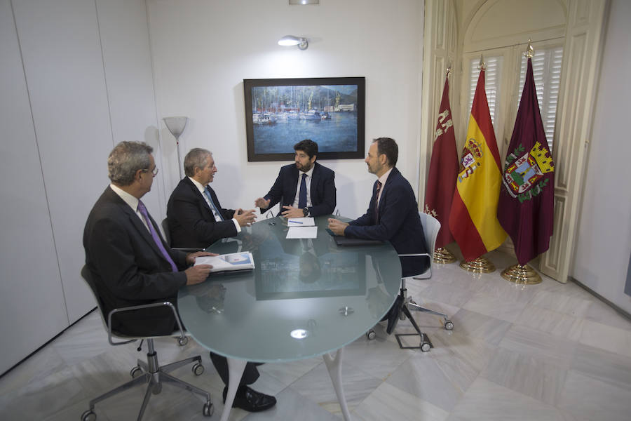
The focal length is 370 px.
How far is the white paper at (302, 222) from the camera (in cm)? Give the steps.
Edges: (287, 222), (314, 221)
Real size ≈ 22.4 cm
Apparent size = √((314 − 287)² + (222 − 221)²) = 27 px
Depth = focal length × real size / apparent size = 370 × 22.4 / 27 = 307.0 cm
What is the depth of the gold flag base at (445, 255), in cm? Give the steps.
Edges: (433, 258), (455, 258)
Real size ≈ 25.9 cm
Apparent size = 455 − 433 = 22 px
Depth = focal length × real size / apparent size = 370 × 25.9 / 22 = 435.6 cm
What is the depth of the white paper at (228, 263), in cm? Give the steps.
Edges: (193, 265), (253, 260)
Real size ≈ 33.3 cm
Apparent size = √((253 − 193)² + (265 − 260)²) = 60 px
Depth = focal length × real size / apparent size = 370 × 33.3 / 60 = 205.3 cm
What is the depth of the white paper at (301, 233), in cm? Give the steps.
Edges: (287, 232), (317, 232)
Real size ≈ 22.4 cm
Apparent size = 317 − 287 = 30 px
Depth = focal length × real size / apparent size = 370 × 22.4 / 30 = 276.3 cm
